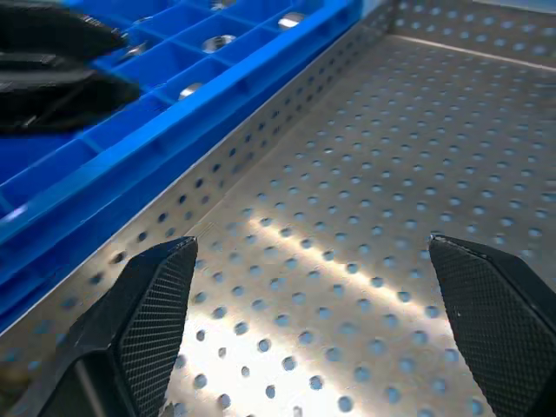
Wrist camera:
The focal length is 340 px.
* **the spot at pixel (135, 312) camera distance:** 6 centimetres.
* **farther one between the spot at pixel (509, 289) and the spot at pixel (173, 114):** The spot at pixel (173, 114).
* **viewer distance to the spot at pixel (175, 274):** 8 centimetres.
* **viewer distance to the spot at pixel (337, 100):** 30 centimetres.
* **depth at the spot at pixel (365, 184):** 24 centimetres.
